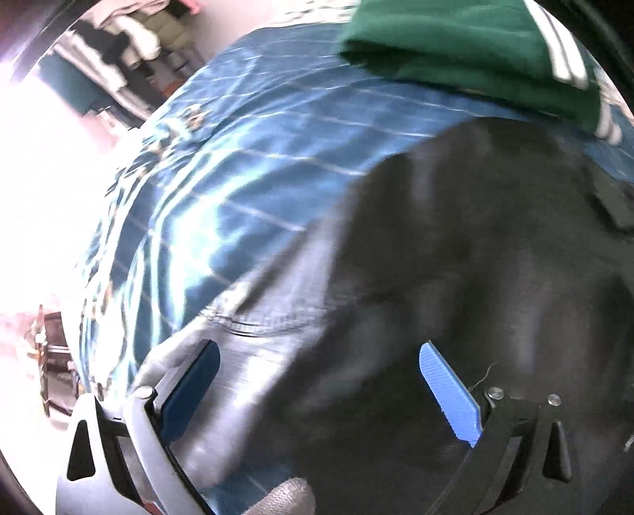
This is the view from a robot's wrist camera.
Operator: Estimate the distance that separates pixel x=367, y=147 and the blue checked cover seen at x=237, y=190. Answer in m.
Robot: My estimate is 0.127 metres.
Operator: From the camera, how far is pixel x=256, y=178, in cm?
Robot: Close to 21.3 centimetres.
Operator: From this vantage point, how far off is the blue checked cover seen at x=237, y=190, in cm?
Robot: About 21.5 centimetres from the camera.
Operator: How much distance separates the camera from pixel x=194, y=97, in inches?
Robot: Approximately 12.9 inches.
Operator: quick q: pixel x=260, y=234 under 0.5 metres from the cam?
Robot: Yes.
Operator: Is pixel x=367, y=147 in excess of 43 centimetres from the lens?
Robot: No.
